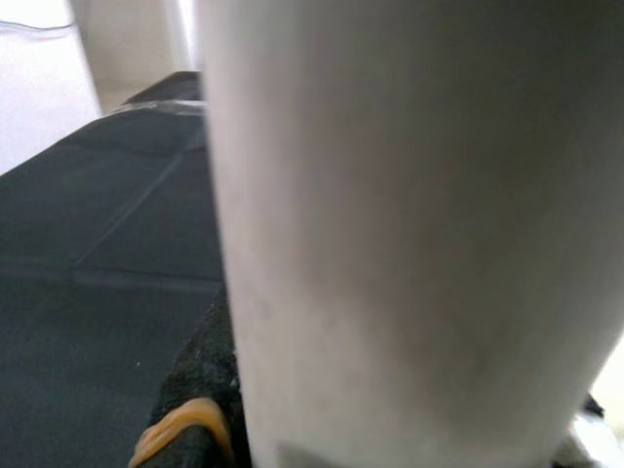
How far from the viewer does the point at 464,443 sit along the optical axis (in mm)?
64

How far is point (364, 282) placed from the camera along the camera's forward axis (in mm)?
52

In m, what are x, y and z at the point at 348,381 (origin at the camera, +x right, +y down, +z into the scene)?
(0.005, 0.023, 0.060)

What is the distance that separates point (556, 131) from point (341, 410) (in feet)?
0.162

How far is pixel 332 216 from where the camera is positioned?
5.0 centimetres

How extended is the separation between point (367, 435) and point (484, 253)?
37 mm

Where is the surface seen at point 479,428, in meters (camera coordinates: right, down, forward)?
(0.026, 0.031, 0.062)

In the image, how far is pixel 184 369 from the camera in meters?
0.065

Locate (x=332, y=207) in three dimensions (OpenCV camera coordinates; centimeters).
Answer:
(0.2, -0.3, 4.9)

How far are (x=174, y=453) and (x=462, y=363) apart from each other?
0.043 metres

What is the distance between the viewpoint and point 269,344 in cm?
6.1

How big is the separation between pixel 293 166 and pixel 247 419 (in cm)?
4.4

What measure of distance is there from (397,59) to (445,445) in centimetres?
5.9

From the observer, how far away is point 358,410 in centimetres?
6.3

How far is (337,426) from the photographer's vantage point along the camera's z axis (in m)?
0.064

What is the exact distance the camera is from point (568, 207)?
0.046m

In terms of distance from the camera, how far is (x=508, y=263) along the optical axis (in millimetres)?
49

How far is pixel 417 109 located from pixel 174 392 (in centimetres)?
5.5

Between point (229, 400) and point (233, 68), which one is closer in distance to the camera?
point (233, 68)
